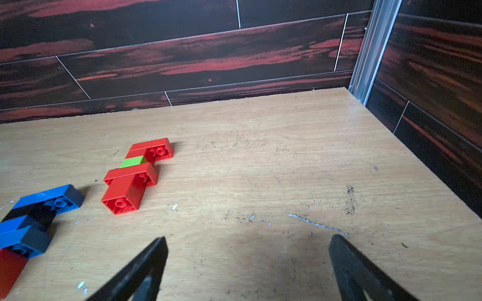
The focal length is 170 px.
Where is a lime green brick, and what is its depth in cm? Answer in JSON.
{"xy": [138, 160], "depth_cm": 26.7}
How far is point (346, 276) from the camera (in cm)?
8.1
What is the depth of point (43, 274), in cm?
19.1
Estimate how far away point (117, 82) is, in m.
0.440
